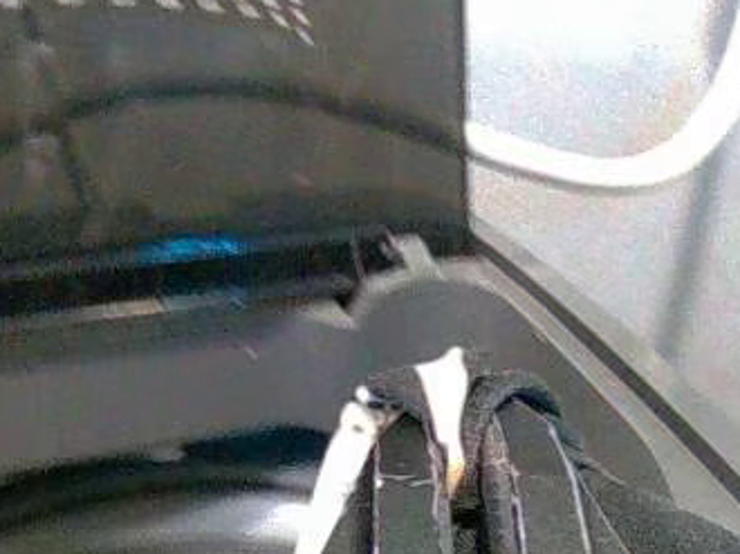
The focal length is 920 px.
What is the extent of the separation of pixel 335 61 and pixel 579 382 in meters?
0.189

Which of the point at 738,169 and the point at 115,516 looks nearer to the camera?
the point at 115,516

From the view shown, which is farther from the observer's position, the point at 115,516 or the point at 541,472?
the point at 115,516

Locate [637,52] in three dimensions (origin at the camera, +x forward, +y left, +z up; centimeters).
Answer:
(66.4, -19.3, 16.1)

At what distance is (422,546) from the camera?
7.7 centimetres

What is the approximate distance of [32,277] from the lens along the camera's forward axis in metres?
0.425

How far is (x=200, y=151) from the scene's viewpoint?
43.5cm

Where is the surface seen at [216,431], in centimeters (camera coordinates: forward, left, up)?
(45.4, 7.8, -7.9)

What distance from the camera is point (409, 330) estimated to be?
446 mm

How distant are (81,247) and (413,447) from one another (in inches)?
14.74

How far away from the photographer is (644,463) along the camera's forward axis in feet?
1.095

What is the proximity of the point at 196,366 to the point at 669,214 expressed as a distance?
43.1 cm

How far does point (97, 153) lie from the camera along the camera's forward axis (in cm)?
42.3

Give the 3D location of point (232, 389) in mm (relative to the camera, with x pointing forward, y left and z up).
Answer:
(444, 69, -56)

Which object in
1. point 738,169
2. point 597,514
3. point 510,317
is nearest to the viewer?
point 597,514

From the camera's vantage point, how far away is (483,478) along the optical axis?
0.085 m

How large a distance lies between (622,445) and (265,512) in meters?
0.230

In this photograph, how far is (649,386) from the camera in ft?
1.132

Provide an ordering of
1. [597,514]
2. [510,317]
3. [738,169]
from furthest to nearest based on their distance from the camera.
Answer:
[738,169] > [510,317] > [597,514]

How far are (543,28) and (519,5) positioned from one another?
25mm

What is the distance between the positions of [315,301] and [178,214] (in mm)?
80

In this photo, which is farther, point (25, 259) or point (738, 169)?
point (738, 169)

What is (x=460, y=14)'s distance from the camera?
44.1cm
